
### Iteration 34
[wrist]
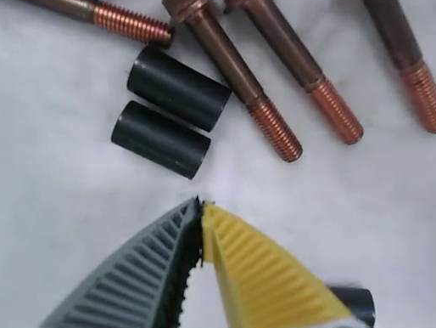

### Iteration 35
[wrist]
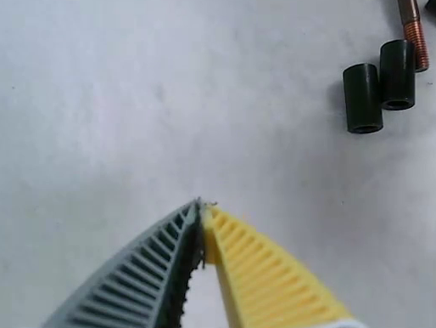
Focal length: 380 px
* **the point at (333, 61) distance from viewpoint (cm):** 21
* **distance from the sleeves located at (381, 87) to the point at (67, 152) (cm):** 18
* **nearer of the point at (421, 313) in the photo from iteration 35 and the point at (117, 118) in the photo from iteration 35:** point at (421, 313) in the photo from iteration 35
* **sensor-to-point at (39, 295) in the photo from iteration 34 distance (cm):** 20
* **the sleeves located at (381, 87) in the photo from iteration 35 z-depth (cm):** 20
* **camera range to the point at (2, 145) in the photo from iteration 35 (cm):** 22
